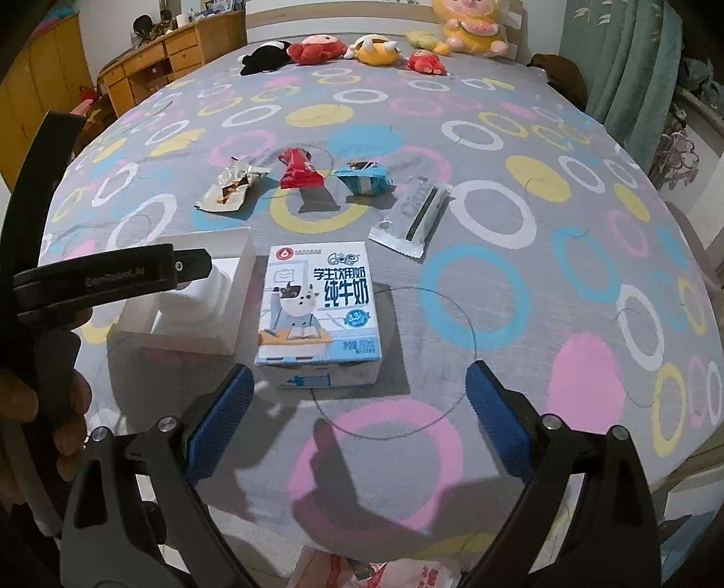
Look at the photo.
how wide the white box seen at 317,317 is?
A. 6 cm
B. 3 cm
A.
Please tell me the depth of the white box seen at 317,317 as seen from the camera.
A. 14 cm
B. 8 cm
A.
What's the physical length of the white box seen at 317,317?
A. 9 cm
B. 14 cm
C. 5 cm
A.
